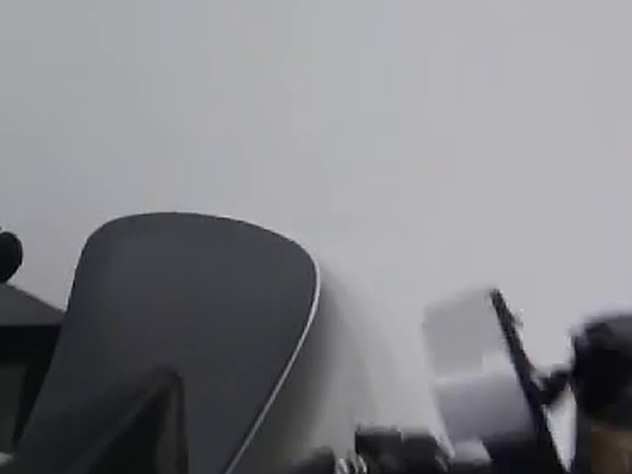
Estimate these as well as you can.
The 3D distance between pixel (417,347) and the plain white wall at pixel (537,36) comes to 378 millimetres.
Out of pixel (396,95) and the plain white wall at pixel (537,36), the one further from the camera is pixel (396,95).
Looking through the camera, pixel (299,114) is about 1089 millimetres away.
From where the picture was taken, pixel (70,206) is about 1462 millimetres away.
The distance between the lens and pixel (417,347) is 977 millimetres.
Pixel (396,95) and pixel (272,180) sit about 231 millimetres from each other.
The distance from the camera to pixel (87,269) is 1278 millimetres.
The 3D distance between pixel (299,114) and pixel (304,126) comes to 18 millimetres.
